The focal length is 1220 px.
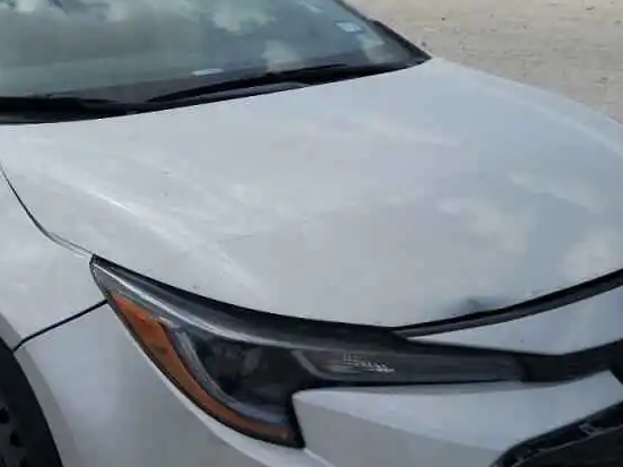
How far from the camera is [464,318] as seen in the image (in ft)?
7.31

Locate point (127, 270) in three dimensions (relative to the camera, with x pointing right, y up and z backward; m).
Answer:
(-0.35, -0.07, -2.28)

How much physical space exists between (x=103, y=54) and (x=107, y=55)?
1 cm

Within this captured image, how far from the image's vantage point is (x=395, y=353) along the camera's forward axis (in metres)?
2.18

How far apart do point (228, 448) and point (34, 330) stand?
482 millimetres

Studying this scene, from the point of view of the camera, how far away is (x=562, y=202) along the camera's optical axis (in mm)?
2596

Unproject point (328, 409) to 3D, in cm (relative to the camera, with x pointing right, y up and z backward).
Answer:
(3, -31, -214)

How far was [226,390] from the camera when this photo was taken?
2166 mm

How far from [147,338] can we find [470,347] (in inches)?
22.8

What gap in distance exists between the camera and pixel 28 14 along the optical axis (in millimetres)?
3114

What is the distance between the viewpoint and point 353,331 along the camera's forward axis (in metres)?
2.18

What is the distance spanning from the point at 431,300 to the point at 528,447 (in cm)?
30

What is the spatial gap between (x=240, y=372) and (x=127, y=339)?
0.75 ft

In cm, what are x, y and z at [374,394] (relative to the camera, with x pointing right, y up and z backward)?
(11, -28, -215)

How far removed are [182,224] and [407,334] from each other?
484 millimetres

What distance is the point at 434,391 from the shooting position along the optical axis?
217 cm

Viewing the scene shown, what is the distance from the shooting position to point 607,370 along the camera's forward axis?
2.32 m

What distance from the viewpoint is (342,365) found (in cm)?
216
